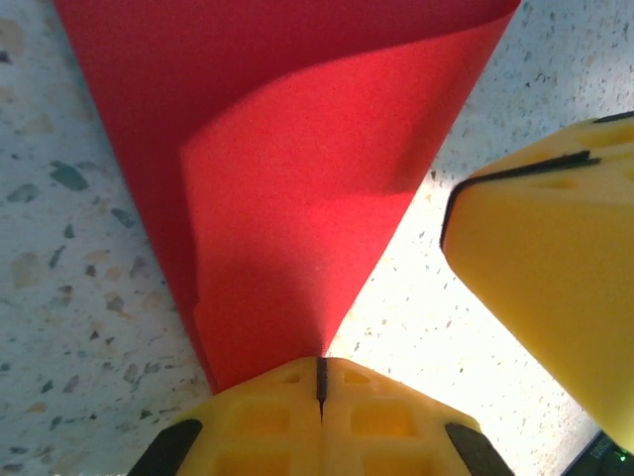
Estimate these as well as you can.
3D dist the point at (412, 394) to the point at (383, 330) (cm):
4
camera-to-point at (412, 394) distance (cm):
7
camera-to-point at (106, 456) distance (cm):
7
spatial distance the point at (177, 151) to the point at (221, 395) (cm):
4
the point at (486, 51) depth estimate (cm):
10
